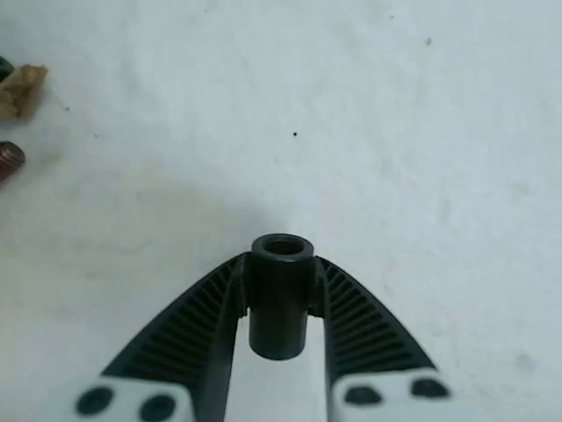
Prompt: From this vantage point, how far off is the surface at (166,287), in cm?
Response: 14.4 cm

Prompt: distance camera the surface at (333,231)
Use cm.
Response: 14.1 cm

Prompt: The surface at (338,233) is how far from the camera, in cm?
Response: 14.1 cm

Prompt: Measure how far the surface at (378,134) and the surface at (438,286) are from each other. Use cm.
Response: 6.1 cm

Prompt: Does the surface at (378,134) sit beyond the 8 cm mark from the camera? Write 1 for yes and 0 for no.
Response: 1

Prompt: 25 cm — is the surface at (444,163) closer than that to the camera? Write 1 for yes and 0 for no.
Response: 1

